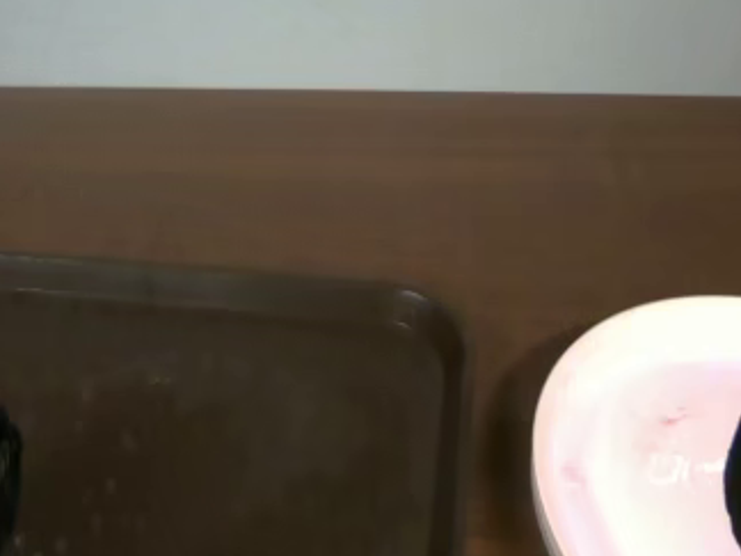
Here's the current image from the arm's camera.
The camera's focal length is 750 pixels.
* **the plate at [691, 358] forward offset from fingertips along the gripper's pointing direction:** 19.0 cm
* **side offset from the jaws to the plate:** right: 14.1 cm
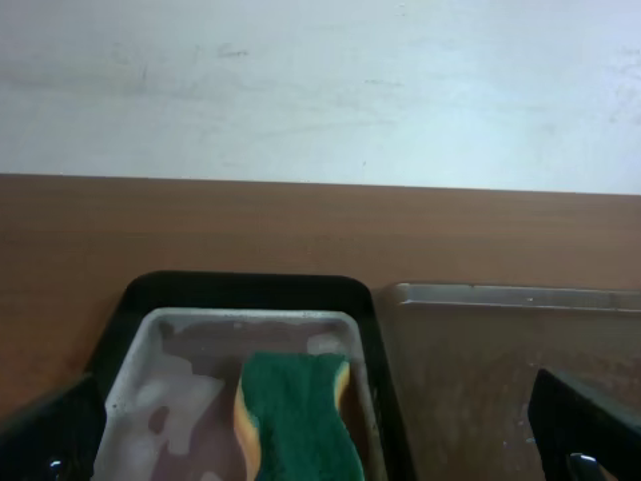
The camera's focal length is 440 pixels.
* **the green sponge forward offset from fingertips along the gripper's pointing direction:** 8.8 cm
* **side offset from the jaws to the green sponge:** left: 1.2 cm
